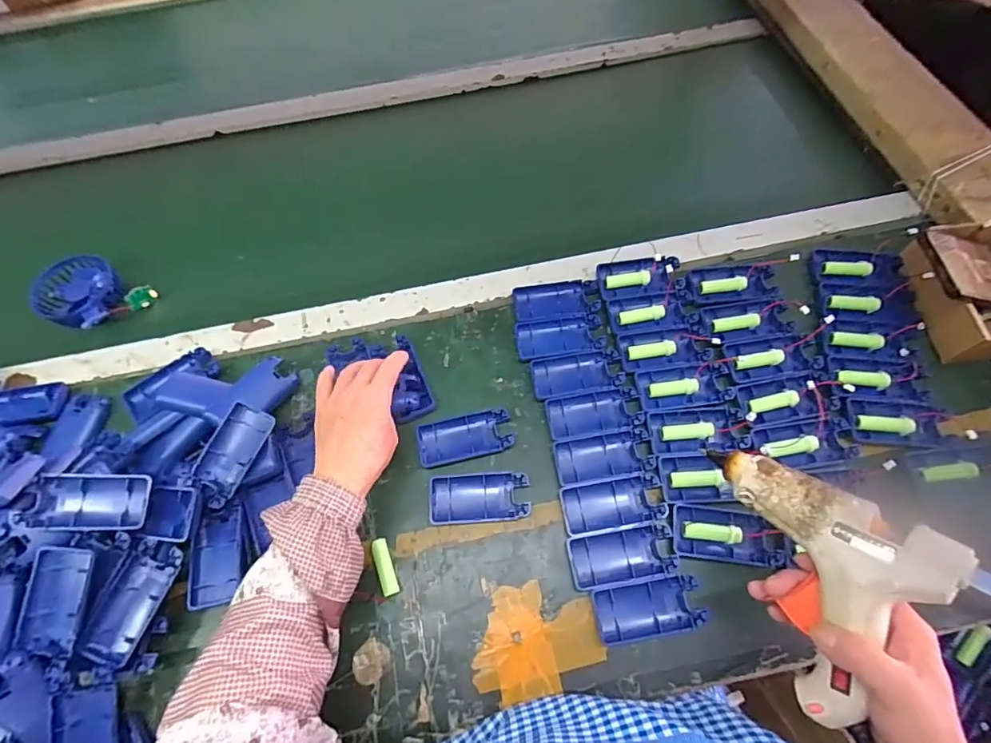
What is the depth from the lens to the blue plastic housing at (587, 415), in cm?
50.5
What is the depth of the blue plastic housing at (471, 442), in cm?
50.0
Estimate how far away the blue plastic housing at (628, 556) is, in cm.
44.7
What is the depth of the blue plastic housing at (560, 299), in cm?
55.5
